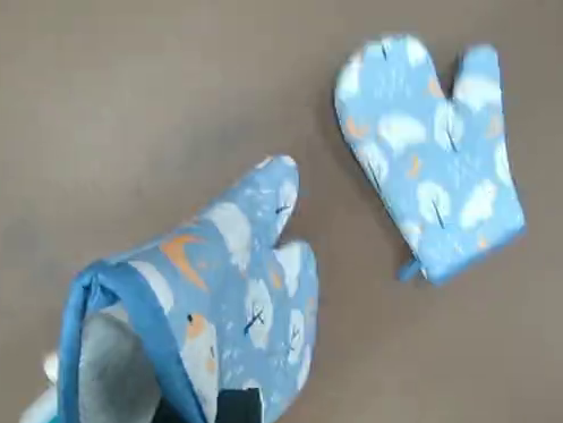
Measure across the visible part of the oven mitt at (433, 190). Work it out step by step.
True size: about 25.7 cm
Opposite edges: (408, 35), (448, 277)
Size in the image = sqrt((448 - 408)^2 + (277 - 35)^2) = 245 px
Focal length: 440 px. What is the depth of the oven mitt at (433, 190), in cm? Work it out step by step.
Depth = focal length * true size / size in the image = 440 * 25.7 / 245 = 46.2 cm
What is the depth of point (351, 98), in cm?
42.1
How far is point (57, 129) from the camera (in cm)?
41.8
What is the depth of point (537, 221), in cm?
51.3
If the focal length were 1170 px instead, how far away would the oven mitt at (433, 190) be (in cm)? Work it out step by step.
Depth = focal length * true size / size in the image = 1170 * 25.7 / 245 = 122.7 cm
